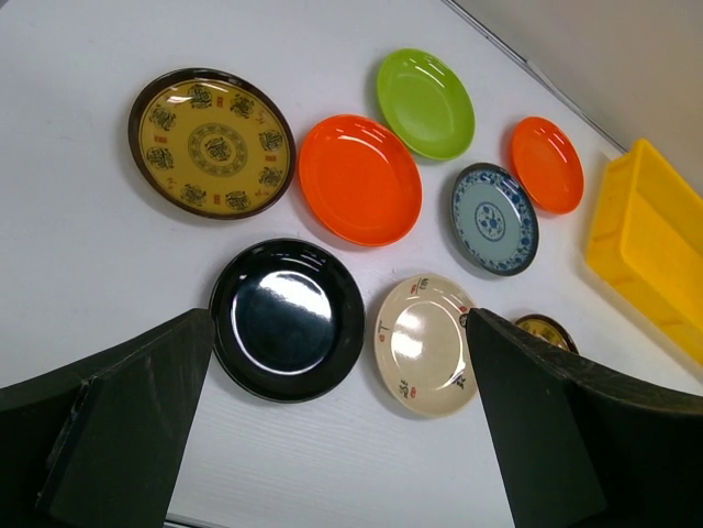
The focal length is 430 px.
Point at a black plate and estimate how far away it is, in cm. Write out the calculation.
Pixel: (287, 305)
Opposite edges: (278, 239), (298, 400)
Span in pixels = √((298 − 278)² + (400 − 239)²) = 162 px
True span ≈ 14.8 cm
Distance from the camera = focal length × true span / span in pixels = 430 × 14.8 / 162 = 39.3 cm
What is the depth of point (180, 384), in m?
0.124
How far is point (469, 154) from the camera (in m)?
0.568
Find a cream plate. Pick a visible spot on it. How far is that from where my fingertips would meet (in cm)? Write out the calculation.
Where the fingertips would meet: pixel (337, 317), depth ≈ 14.9 cm
Cream plate: pixel (421, 347), depth ≈ 46.9 cm
Forward = object depth − fingertip depth = 46.9 − 14.9 = 32.0 cm
Right of the fingertips ≈ 7.8 cm
Down from the fingertips ≈ 6.7 cm
Distance = √(forward² + right² + down²) = √(32.0² + 7.8² + 6.7²) = 33.6 cm
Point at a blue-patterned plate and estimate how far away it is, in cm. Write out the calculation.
Pixel: (494, 217)
Opposite edges: (468, 167), (520, 272)
Span in pixels = √((520 − 468)² + (272 − 167)²) = 117 px
True span ≈ 15.1 cm
Distance from the camera = focal length × true span / span in pixels = 430 × 15.1 / 117 = 55.5 cm
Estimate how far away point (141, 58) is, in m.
0.391
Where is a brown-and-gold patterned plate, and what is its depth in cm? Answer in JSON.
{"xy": [211, 142], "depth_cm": 40.2}
